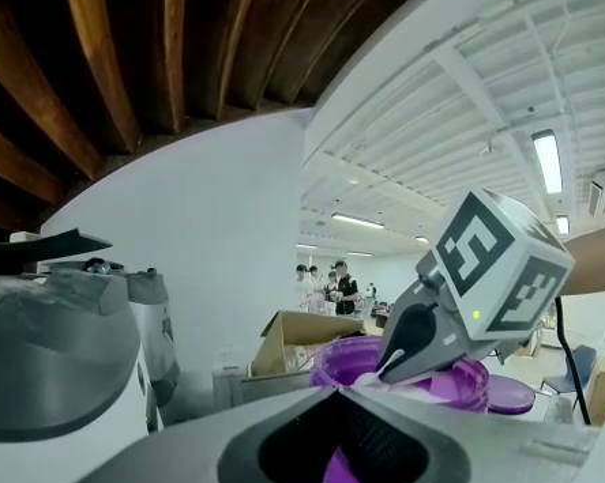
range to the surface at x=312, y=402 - 8 cm
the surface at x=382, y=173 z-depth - 264 cm
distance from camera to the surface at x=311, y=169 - 240 cm
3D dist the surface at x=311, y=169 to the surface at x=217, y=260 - 162 cm
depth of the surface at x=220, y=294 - 122 cm
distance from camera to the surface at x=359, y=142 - 212 cm
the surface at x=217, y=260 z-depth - 124 cm
